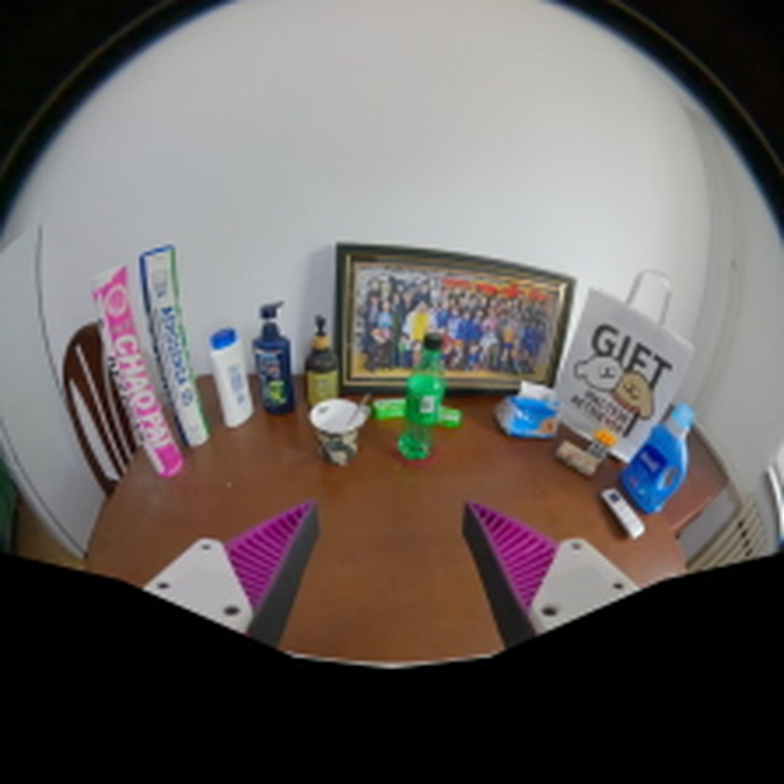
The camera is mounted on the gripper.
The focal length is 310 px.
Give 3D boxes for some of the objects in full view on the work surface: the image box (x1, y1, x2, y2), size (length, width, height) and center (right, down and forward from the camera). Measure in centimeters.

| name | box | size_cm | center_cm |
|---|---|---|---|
| paper cup | [312, 399, 368, 466] | [9.2, 9.2, 9.4] | [-9.8, 7.9, 56.0] |

